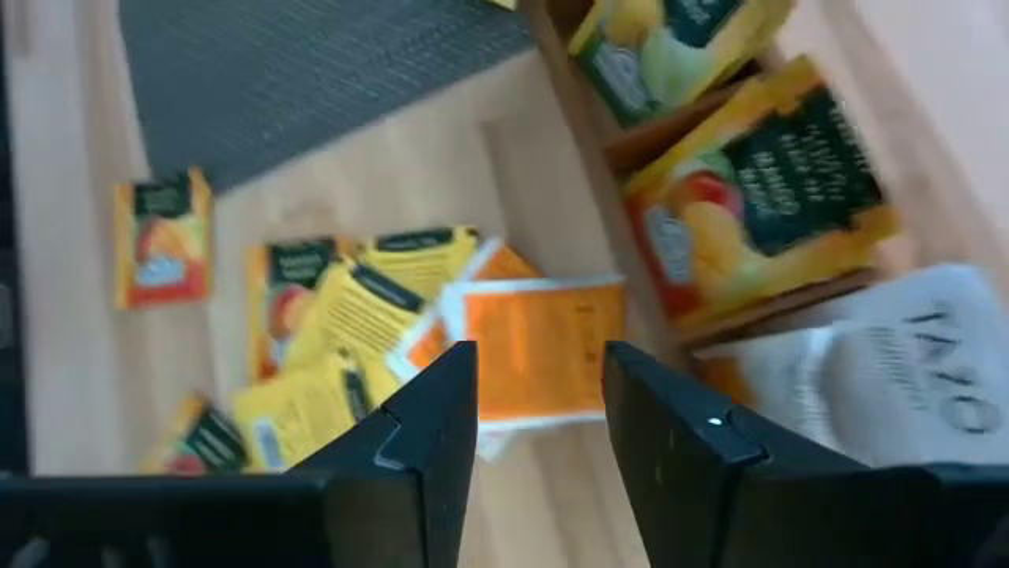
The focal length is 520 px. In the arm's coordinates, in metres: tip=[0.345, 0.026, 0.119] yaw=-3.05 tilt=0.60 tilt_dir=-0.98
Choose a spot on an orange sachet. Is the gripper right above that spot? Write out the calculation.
Orange sachet: pixel (528, 362)
Going straight down, the gripper lands at: (614, 369)
Offset right in the picture ≈ -0.036 m
Offset up in the picture ≈ 0.003 m
Picture right, in the arm's axes = (cos(yaw), sin(yaw)) = (cos(-3.05), sin(-3.05)) = (-0.996, -0.091)
Picture up, in the arm's axes = (-sin(yaw), cos(yaw)) = (0.091, -0.996)
Move = offset right · picture right + offset up · picture up = -0.036 · (-0.996, -0.091) + 0.003 · (0.091, -0.996) = (0.036, 0.000) m
Target = tip + move = (0.345, 0.026) + (0.036, 0.000) = (0.381, 0.026) m
Distance to move = √(0.036² + 0.000²) = 0.036 m
Lined up (within 0.02 m)? 0.036 ≥ 0.02, so no
